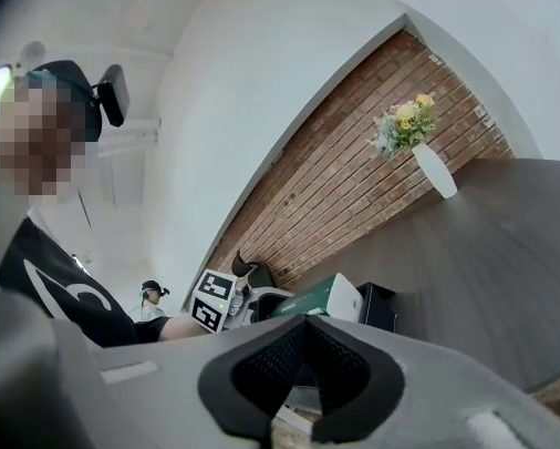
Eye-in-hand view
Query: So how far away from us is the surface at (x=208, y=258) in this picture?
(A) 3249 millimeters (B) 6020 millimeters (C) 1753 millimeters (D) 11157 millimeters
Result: C
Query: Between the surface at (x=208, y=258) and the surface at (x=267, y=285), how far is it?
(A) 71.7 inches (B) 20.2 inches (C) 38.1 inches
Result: C
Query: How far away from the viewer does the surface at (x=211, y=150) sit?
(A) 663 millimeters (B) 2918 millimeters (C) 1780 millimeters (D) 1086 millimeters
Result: D
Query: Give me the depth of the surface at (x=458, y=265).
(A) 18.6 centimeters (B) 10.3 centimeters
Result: A
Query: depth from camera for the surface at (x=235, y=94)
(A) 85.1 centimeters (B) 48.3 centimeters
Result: A
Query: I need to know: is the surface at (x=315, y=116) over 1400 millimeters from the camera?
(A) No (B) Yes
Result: A
